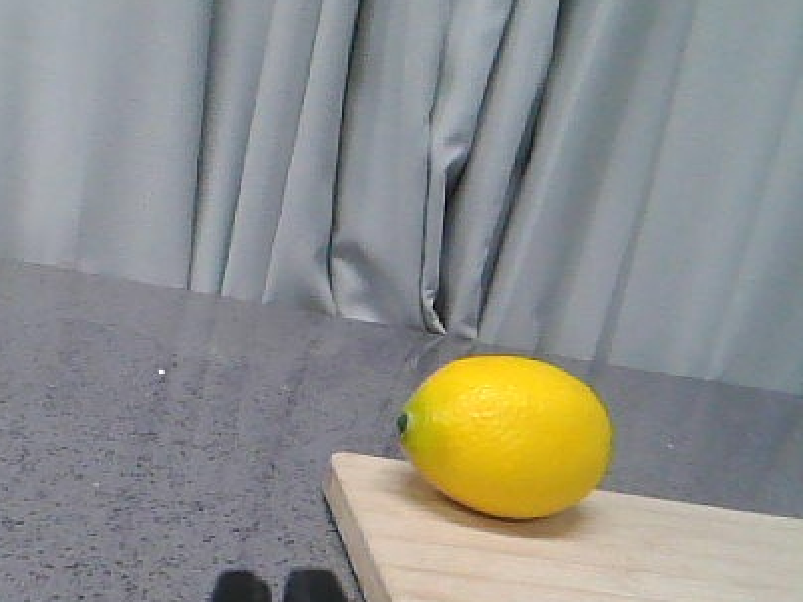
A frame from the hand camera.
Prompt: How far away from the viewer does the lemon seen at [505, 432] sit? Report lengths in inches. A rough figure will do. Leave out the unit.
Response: 15

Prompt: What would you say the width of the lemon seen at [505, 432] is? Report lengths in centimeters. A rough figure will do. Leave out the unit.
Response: 8

